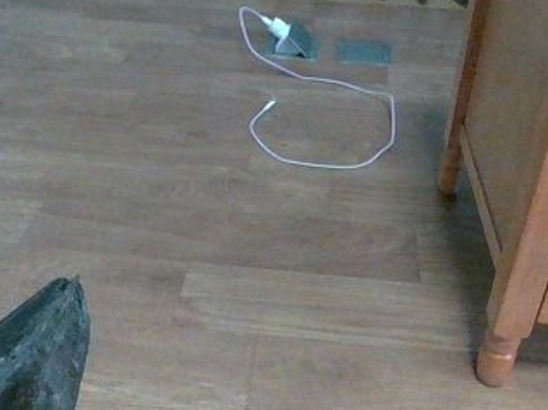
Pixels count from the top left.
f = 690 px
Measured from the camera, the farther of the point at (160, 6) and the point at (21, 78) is the point at (160, 6).
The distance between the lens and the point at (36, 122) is 1.18m.
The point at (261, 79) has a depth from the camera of 1.34m.
